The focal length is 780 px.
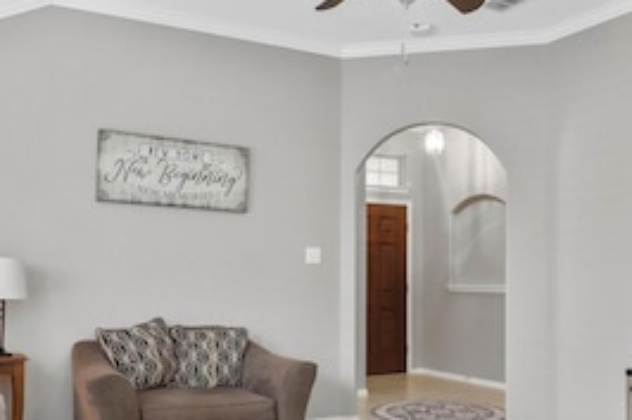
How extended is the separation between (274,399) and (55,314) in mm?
1535

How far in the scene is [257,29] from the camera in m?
5.81

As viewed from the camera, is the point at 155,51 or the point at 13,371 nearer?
the point at 13,371

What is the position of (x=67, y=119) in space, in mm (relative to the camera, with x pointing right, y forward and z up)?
(-1588, 5247, 567)

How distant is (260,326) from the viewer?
5.72 m

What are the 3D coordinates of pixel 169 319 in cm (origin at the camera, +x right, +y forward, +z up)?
(-99, 542, -76)

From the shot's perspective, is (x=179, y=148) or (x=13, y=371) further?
(x=179, y=148)

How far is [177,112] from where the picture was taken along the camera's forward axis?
5580 millimetres

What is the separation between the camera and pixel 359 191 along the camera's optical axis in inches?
242

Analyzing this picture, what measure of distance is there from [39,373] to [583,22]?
430 centimetres

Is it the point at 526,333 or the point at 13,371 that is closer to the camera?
the point at 13,371

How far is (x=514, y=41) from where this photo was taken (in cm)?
579

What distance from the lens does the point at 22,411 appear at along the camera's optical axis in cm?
469

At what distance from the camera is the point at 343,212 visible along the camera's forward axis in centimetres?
606

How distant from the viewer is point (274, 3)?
5299mm

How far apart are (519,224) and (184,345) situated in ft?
8.42

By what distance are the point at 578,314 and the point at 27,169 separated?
3.78 meters

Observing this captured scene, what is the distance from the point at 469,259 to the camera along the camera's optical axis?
8.75 m

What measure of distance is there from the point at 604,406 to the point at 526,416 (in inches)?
25.7

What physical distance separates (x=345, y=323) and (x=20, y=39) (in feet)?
9.74

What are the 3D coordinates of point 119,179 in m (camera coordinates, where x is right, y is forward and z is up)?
(-1.29, 5.34, 0.19)
